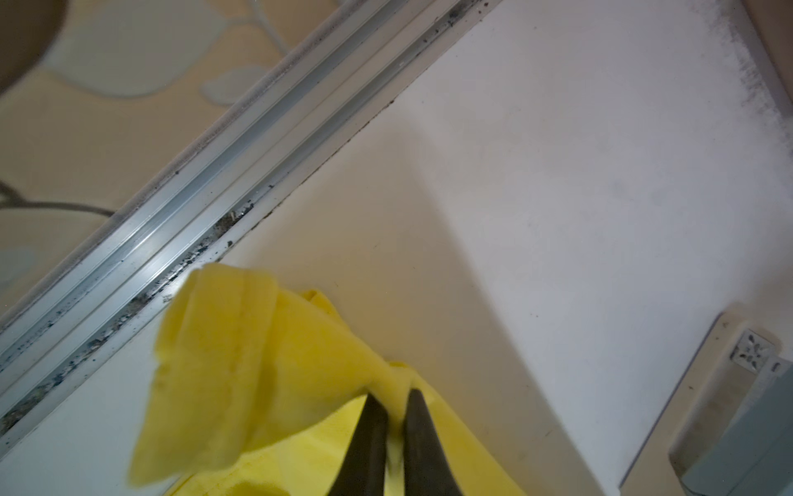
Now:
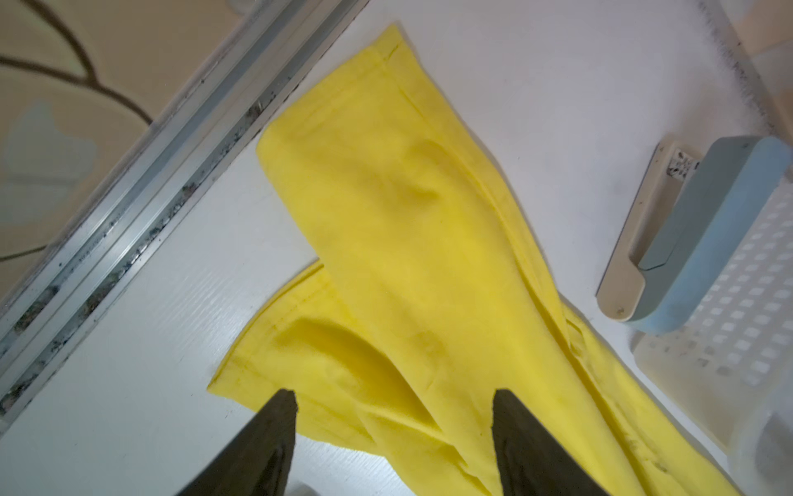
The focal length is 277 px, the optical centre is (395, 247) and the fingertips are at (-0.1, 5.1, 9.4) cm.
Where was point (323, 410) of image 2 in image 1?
out of view
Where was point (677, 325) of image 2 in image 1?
out of view
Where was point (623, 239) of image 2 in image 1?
[662, 428]
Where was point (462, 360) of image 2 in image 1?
out of view
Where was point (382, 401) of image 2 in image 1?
out of view
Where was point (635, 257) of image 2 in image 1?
[676, 459]
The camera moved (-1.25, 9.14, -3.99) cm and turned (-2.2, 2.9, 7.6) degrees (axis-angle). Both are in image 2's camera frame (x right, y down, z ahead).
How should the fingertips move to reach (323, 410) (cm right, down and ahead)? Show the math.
Same point in image 1: out of view, so can't triangulate
Estimated depth ~ 22.3 cm
Right of the camera ~ -5.9 cm
Down from the camera ~ 12.3 cm
From the fingertips = (right, down, depth) - fingertips = (-5.9, 12.3, 22.3) - (-0.1, 5.1, 9.4) = (-5.8, 7.2, 12.9) cm
Between the fingers? no
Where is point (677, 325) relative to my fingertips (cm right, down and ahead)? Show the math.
Same point in image 1: out of view, so can't triangulate
Estimated depth ~ 21.4 cm
Right of the camera ~ 21.8 cm
Down from the camera ~ 5.6 cm
From the fingertips = (right, down, depth) - fingertips = (21.8, 5.6, 21.4) - (-0.1, 5.1, 9.4) = (21.9, 0.5, 12.0) cm
Between the fingers? no
